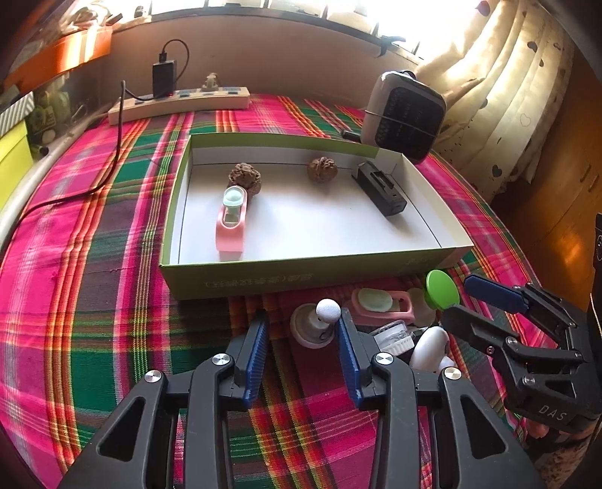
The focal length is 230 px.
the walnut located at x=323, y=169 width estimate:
2.8 cm
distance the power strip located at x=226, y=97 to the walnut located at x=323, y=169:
24.6 cm
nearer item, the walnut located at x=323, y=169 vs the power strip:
the walnut
